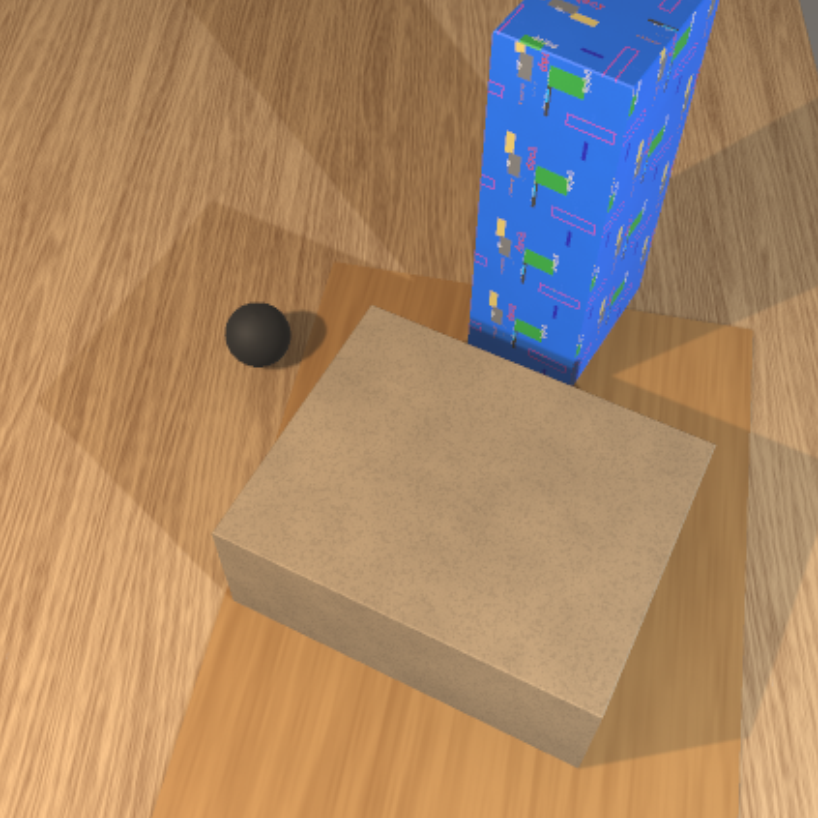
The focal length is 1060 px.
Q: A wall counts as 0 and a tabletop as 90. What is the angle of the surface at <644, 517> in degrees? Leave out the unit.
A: 90
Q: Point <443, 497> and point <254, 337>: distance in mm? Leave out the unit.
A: 180
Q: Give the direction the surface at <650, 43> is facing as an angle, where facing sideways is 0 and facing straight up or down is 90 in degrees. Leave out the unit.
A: 89
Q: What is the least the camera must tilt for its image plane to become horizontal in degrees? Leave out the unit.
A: 35
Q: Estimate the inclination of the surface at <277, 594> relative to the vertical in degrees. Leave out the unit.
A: 0
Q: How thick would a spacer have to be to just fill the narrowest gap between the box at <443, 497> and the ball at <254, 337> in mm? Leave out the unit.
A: 55
